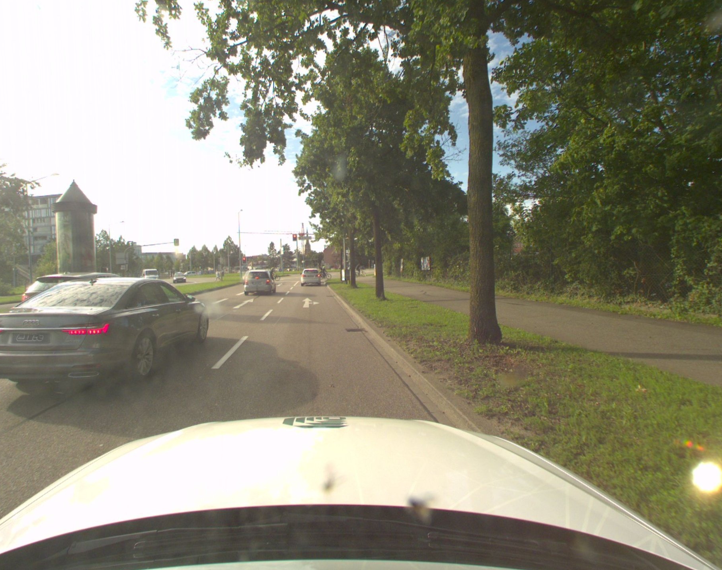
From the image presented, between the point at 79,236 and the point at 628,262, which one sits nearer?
the point at 628,262

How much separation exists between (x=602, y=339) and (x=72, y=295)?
27.4 ft

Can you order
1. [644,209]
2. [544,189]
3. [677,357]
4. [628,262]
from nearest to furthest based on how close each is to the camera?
[677,357], [644,209], [628,262], [544,189]

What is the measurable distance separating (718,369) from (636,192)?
697 centimetres

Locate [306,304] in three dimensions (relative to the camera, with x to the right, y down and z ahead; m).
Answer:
(-2.58, 0.87, 17.09)

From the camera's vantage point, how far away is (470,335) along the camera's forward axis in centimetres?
695

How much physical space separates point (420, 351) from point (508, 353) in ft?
4.26

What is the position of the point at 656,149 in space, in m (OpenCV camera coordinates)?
(6.36, -2.95, 9.37)

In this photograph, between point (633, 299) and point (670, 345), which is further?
point (633, 299)

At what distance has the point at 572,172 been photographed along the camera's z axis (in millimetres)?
12679

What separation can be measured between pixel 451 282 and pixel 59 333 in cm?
2077

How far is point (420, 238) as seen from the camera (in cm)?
2844

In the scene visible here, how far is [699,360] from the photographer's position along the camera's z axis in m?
5.96

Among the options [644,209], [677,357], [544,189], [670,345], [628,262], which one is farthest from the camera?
[544,189]

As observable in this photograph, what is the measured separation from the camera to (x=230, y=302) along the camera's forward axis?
721 inches

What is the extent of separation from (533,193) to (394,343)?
8.60 metres

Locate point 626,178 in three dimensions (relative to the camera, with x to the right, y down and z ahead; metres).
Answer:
(6.39, -2.62, 10.42)

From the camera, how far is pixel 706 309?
881 cm

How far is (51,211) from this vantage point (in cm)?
1407

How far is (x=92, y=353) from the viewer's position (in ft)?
13.4

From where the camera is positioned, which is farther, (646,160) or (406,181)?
(406,181)

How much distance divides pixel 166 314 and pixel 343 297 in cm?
1340

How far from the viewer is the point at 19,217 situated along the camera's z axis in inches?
981
